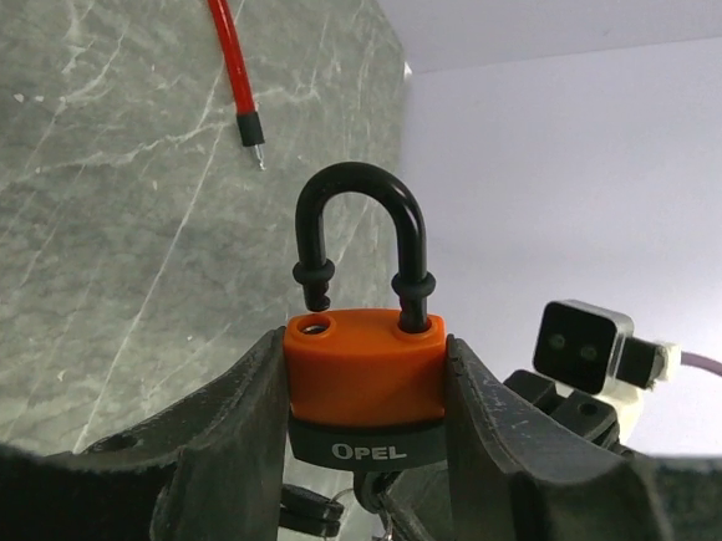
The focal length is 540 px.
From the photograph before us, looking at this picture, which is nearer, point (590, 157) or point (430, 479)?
point (430, 479)

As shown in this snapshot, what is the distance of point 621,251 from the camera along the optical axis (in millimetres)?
692

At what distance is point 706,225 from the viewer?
0.658 m

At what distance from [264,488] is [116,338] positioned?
25.2 centimetres

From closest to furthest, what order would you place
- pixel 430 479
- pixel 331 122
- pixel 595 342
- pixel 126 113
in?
pixel 430 479 → pixel 595 342 → pixel 126 113 → pixel 331 122

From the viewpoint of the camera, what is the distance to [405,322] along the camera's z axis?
0.139 metres

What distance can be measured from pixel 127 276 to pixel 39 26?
0.140 metres

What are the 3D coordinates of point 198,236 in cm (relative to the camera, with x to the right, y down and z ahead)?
(-11.6, -2.4, 39.6)

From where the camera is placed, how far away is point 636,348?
0.257 m

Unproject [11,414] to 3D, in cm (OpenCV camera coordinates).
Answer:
(-17.2, 7.1, 27.2)

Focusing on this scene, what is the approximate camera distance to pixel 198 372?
15.57 inches

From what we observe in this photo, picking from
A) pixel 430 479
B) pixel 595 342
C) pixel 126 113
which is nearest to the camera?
pixel 430 479

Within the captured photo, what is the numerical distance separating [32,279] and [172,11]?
203 mm

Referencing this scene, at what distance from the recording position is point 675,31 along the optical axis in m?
0.696

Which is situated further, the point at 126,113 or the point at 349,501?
the point at 349,501

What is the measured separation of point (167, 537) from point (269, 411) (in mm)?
48

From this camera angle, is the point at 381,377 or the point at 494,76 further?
the point at 494,76

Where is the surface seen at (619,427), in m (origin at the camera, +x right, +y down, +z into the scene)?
(0.114, 0.069, 0.228)

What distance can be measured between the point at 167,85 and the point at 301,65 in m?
0.191

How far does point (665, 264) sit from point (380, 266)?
14.58 inches

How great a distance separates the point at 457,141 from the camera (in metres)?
0.814

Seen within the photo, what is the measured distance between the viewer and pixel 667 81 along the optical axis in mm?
709

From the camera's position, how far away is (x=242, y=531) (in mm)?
95
